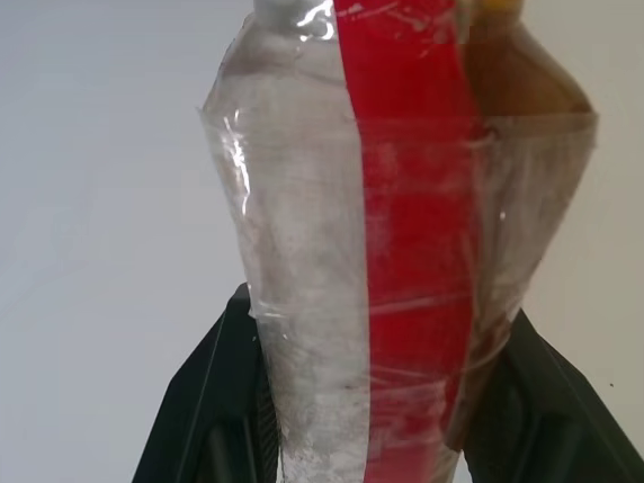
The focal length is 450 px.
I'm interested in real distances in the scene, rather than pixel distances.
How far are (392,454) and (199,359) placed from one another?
0.034m

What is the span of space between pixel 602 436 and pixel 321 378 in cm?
4.1

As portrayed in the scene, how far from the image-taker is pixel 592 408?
6.5cm

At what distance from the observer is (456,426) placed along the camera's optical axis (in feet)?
0.230

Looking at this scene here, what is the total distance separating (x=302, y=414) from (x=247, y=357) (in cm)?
1.4

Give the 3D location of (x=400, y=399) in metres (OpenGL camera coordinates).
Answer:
(0.012, -0.024, -0.066)

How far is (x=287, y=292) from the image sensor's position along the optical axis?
65 millimetres

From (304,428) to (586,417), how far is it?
42 mm

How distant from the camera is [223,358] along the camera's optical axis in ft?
0.219

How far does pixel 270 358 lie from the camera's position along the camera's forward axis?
7.0cm

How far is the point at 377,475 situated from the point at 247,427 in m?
0.027

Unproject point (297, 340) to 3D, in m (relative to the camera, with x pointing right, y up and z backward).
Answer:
(-0.004, -0.015, -0.067)

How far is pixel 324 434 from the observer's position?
0.071 meters

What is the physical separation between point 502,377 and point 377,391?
0.062 feet

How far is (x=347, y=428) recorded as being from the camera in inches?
2.74

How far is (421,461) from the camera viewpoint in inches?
2.83

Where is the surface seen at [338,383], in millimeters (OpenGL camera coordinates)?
(2, -21, -67)

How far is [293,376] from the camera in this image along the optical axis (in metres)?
0.069
